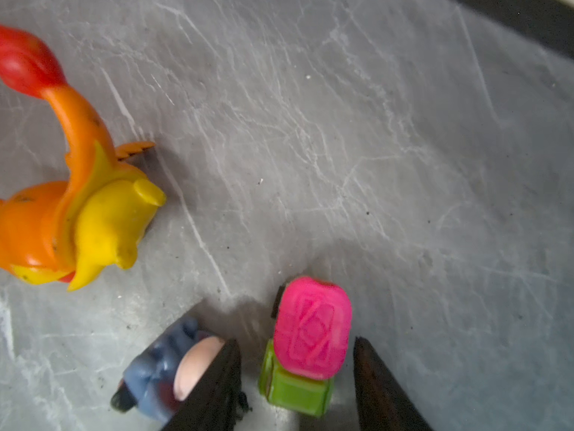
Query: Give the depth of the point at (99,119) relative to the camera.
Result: 7.6 centimetres
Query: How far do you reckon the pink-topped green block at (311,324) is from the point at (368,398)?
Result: 2.6 centimetres
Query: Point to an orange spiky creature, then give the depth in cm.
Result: (62,223), 7.9 centimetres
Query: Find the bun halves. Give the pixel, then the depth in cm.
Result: no bun halves in view
